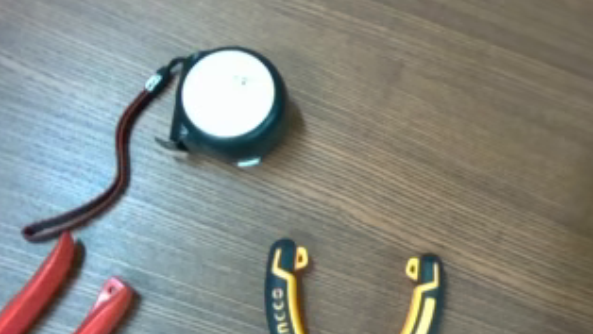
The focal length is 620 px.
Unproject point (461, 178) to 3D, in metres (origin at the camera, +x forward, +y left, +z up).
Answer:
(0.338, -0.093, -0.006)

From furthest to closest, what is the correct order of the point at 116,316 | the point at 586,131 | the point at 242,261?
the point at 586,131 → the point at 242,261 → the point at 116,316

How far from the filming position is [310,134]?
0.34 meters

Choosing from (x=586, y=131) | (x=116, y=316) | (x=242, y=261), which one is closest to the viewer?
(x=116, y=316)

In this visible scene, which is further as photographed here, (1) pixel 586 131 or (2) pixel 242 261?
(1) pixel 586 131

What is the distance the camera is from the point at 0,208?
0.33 meters

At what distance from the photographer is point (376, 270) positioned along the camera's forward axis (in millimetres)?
323

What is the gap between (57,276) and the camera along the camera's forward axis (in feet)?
1.01

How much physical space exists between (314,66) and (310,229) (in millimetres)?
93

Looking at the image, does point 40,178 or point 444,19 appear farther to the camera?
point 444,19

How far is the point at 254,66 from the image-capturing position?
31.1 cm

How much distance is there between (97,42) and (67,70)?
0.02m

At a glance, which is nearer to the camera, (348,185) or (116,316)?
(116,316)

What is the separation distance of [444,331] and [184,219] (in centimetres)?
14.9

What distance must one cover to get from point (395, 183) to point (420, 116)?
0.04 meters

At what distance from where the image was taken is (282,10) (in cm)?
36.2

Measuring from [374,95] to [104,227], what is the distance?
160 mm

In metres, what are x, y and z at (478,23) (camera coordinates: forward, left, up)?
(0.364, -0.110, 0.087)

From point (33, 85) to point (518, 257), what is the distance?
276mm

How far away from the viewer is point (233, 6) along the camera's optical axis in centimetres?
36.1

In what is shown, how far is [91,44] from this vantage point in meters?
0.35

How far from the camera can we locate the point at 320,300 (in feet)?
1.04

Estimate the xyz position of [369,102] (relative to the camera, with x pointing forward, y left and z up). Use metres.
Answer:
(0.349, -0.042, 0.036)
